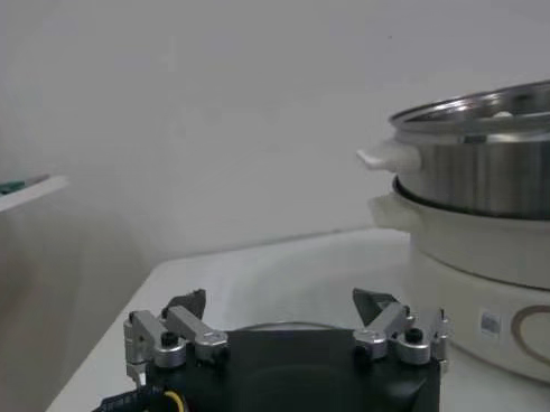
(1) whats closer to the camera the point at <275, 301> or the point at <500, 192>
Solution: point at <500, 192>
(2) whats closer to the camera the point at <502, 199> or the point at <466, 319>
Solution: point at <502, 199>
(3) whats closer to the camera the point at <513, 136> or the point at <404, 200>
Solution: point at <513, 136>
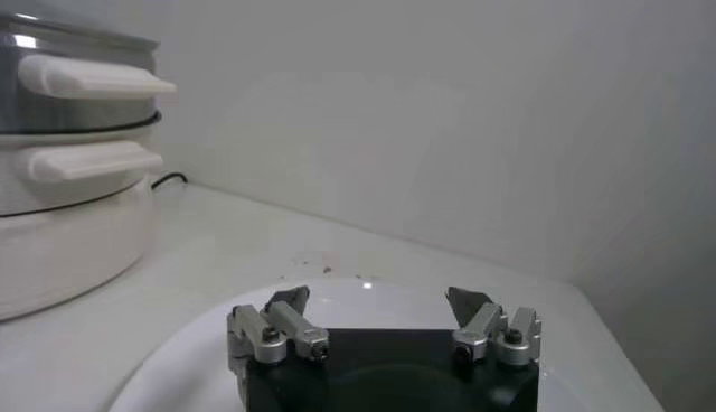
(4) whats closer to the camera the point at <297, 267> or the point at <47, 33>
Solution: point at <47, 33>
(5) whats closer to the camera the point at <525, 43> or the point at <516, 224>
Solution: point at <525, 43>
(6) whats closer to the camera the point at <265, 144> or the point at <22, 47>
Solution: point at <22, 47>
